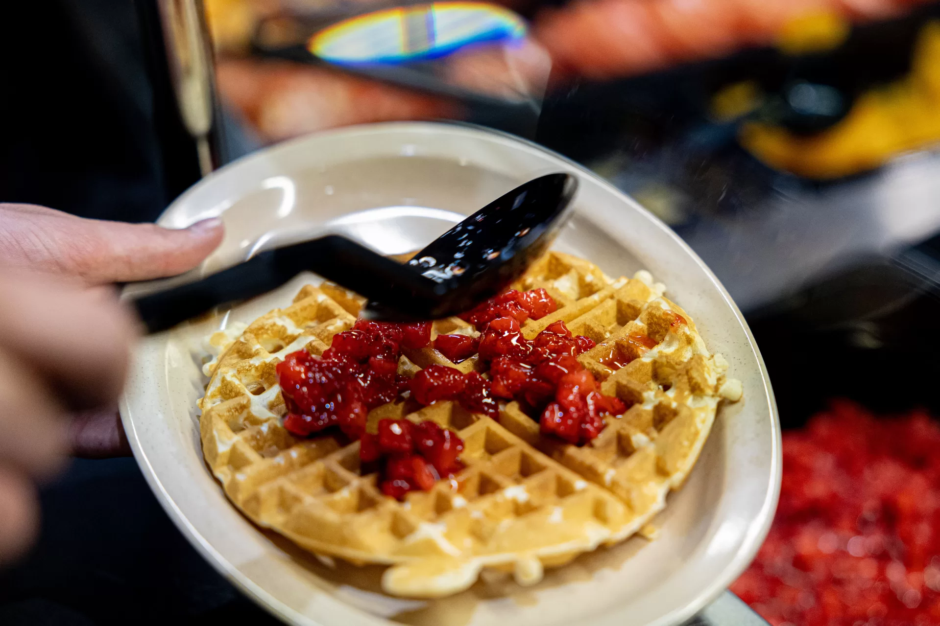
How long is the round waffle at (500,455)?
19.0 cm
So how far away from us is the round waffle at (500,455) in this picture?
35.2 cm
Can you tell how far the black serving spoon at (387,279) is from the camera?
32.5 cm
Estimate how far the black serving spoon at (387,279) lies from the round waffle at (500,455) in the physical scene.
7.8 cm
